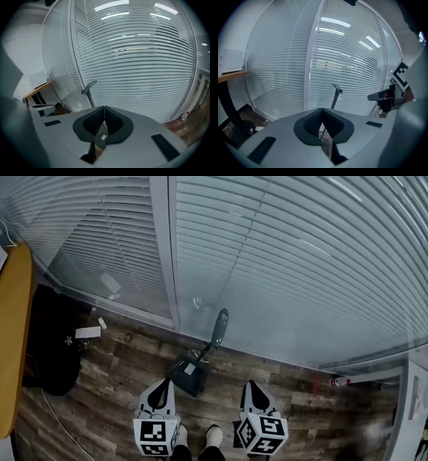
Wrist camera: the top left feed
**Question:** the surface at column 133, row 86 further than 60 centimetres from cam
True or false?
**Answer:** false

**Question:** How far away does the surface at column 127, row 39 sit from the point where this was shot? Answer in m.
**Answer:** 0.203 metres

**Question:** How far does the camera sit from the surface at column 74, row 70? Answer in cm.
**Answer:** 40.3 centimetres

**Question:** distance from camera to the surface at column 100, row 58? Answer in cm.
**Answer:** 29.4 centimetres

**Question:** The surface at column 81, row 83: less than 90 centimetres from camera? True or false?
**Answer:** true

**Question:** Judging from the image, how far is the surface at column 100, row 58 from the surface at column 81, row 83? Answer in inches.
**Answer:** 10.9 inches

